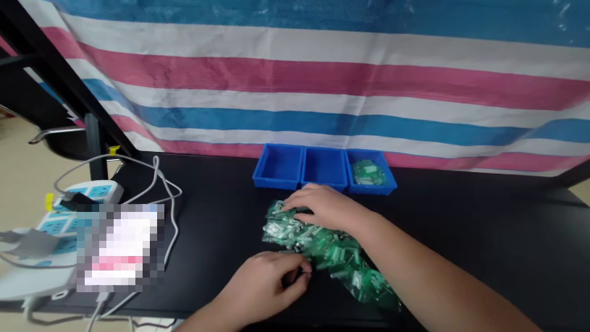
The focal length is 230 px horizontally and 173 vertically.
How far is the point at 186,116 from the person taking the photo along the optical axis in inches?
18.56

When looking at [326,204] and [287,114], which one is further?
[287,114]

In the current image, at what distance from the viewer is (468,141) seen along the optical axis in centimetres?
50.3

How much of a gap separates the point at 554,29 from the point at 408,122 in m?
0.251

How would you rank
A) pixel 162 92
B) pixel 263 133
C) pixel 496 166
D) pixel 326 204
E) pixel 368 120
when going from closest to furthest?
pixel 326 204 → pixel 162 92 → pixel 368 120 → pixel 263 133 → pixel 496 166

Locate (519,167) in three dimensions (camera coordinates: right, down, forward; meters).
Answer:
(0.639, 0.002, 0.628)

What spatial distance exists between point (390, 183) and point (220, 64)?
444 mm

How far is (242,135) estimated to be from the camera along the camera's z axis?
52.7 centimetres

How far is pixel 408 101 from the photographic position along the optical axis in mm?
424

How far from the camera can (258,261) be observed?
342mm

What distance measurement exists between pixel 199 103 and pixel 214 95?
4.3 centimetres

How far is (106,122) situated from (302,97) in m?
0.424

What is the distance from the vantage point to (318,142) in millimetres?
542

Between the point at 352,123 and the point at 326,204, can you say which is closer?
the point at 326,204

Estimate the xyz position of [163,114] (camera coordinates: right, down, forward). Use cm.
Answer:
(-26.9, -14.2, 46.3)

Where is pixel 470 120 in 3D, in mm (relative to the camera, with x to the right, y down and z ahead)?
(359, -123, 443)

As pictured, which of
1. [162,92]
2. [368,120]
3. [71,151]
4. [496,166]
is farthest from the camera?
[71,151]

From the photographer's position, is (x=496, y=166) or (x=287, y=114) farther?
(x=496, y=166)

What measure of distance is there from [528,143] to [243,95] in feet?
2.271

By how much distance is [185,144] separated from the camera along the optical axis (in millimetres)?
579

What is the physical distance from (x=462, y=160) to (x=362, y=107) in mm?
363

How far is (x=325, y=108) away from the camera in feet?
1.439

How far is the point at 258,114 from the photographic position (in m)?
0.470
